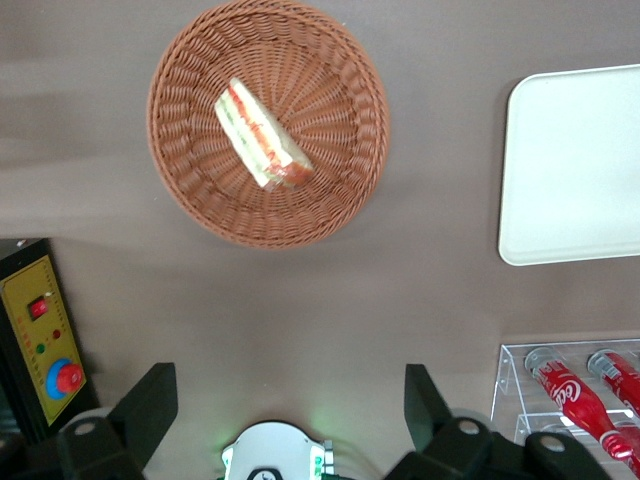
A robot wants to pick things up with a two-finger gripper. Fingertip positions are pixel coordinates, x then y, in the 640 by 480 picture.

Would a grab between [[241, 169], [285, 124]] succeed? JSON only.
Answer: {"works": true}

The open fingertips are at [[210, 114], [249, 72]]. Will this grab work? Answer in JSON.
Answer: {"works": false, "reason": "off_balance"}

